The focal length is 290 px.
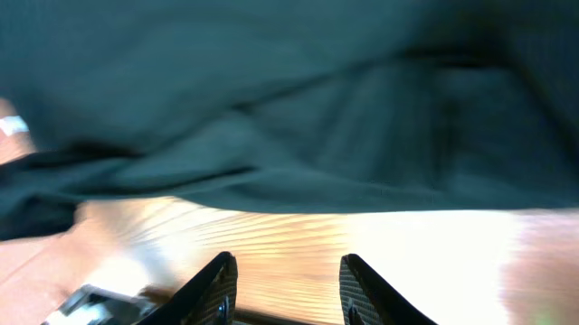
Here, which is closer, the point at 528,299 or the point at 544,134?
the point at 544,134

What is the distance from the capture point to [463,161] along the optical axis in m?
0.167

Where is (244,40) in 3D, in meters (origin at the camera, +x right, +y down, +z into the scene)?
(-0.028, -0.079, 0.191)

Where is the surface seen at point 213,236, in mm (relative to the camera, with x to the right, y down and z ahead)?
(-88, 92, 355)

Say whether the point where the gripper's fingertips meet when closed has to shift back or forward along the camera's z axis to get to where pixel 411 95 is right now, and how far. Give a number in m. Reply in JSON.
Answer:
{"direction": "forward", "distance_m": 0.072}

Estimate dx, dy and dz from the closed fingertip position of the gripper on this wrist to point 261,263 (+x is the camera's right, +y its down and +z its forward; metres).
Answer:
(-0.030, 0.083, 0.242)

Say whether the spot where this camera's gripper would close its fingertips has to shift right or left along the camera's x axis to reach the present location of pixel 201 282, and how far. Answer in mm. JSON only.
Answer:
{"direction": "left", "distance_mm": 21}

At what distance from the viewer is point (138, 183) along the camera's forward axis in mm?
334

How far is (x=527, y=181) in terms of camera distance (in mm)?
158

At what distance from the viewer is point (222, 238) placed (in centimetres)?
34.8

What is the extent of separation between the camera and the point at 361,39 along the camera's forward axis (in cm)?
15.9

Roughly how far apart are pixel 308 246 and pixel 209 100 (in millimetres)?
160

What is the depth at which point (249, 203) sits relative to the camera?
28.0cm

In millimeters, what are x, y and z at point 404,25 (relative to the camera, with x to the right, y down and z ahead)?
(59, -68, 145)

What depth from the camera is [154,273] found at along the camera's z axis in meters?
0.538

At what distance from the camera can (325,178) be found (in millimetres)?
221

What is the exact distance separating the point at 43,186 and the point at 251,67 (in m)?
0.299

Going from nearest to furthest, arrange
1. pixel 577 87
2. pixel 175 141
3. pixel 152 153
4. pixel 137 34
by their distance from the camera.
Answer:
pixel 577 87 < pixel 137 34 < pixel 175 141 < pixel 152 153

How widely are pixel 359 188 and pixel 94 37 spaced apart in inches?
10.38

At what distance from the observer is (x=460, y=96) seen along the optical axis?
154 mm

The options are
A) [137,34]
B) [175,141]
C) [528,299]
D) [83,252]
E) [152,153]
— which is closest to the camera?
[528,299]

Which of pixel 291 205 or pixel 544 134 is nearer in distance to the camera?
pixel 544 134

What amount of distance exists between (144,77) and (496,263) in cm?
31.0

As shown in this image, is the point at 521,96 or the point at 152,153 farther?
the point at 152,153

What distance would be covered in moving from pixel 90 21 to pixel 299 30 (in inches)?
7.70

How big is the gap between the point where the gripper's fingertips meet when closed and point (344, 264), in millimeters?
19

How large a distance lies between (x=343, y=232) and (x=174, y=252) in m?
0.298
